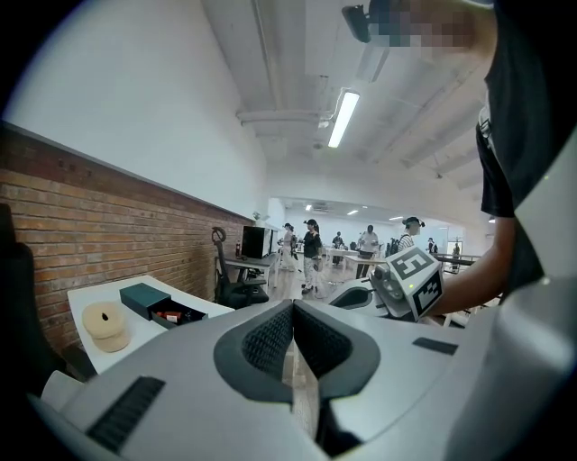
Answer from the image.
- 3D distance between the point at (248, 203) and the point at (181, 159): 67.0 in
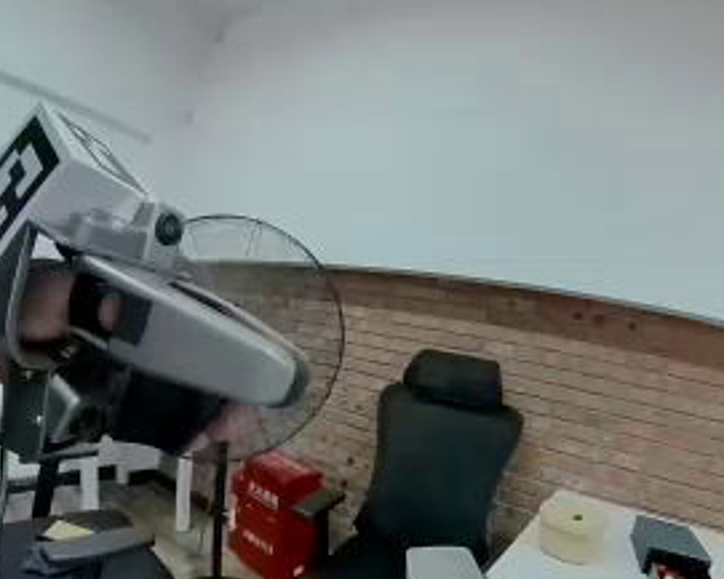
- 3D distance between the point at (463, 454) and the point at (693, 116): 58.6 in
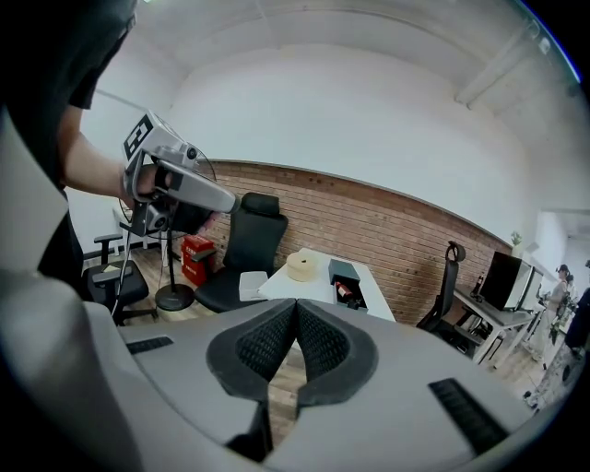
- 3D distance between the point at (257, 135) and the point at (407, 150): 54.8 in
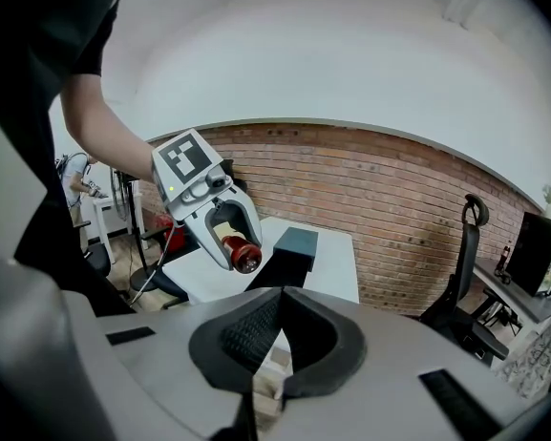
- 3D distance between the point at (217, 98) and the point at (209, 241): 52.2 in
